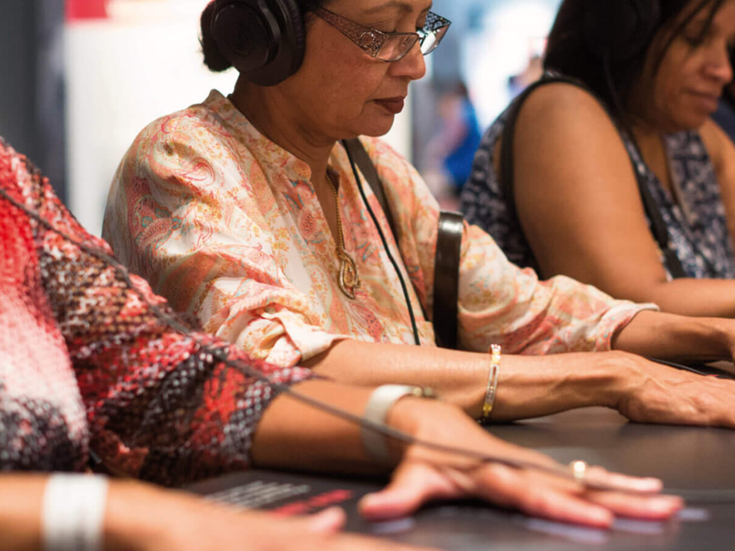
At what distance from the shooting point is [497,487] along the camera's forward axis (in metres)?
0.92

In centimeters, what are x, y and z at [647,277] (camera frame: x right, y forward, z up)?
(42, 181, 0)

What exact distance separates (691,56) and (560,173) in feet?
1.12

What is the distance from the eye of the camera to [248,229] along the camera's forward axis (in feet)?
4.33

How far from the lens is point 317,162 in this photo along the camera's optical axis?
1.54 m

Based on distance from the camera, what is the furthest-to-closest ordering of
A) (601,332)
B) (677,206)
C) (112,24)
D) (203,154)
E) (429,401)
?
(112,24) → (677,206) → (601,332) → (203,154) → (429,401)

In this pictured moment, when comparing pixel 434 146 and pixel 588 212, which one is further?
pixel 434 146

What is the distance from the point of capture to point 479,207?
1984 mm

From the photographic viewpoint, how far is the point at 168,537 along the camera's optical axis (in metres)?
0.77

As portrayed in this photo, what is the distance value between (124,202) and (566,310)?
614 mm

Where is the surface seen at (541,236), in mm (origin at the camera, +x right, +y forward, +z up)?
(268, 1869, 60)

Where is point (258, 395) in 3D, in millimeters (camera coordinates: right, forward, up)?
(-95, 1100, -106)

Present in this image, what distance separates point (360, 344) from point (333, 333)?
58 mm

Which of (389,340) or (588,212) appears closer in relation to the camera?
(389,340)

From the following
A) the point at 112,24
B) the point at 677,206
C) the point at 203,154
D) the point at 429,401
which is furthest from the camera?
the point at 112,24

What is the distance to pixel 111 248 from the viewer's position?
138 cm

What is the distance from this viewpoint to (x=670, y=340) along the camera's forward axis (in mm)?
1563

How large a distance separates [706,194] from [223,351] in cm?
132

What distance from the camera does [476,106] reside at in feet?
15.1

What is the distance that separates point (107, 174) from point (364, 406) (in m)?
3.12

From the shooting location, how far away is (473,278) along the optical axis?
1.63 meters

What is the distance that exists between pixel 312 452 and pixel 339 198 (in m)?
0.58

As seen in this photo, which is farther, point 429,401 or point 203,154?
point 203,154
